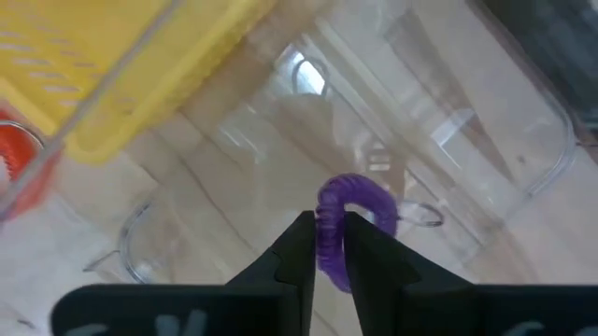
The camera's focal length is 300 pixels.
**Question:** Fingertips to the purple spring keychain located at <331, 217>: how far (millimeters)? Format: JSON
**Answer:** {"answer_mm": 3}

